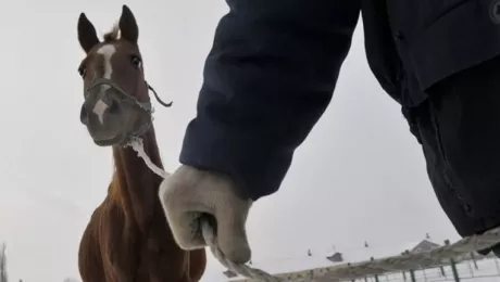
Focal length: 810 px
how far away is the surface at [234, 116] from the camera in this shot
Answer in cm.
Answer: 96.7 centimeters.
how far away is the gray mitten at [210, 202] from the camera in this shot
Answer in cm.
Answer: 95.1 centimeters.
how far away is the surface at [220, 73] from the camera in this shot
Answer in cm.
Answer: 98.2 centimeters.
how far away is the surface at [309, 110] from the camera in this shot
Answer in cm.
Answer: 99.8 centimeters.
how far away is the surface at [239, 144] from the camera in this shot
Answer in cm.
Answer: 96.2 centimeters.
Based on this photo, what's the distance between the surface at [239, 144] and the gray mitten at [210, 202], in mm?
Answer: 76 millimeters.
